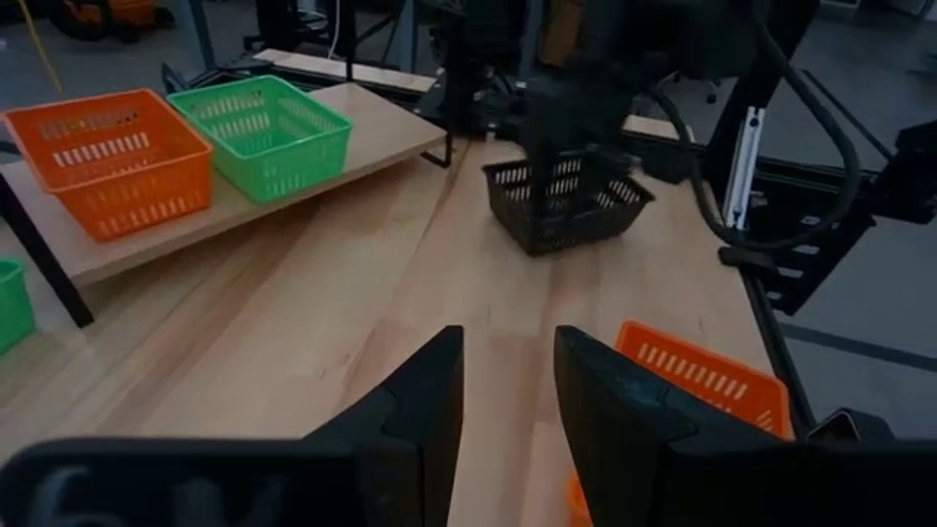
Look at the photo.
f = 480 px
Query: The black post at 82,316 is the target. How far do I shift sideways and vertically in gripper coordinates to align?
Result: 306 millimeters to the left and 101 millimeters down
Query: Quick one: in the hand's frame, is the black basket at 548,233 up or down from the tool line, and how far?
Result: 71 millimeters down
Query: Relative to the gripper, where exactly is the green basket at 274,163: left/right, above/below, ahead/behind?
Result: 183 millimeters to the left / 1 millimeter up / 321 millimeters forward
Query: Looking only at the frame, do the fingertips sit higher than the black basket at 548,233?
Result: no
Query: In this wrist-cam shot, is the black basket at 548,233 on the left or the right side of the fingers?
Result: right
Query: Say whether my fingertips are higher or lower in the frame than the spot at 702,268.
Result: lower
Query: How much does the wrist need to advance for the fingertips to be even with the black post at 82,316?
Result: 224 millimeters
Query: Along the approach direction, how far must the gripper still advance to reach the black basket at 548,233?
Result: 353 millimeters
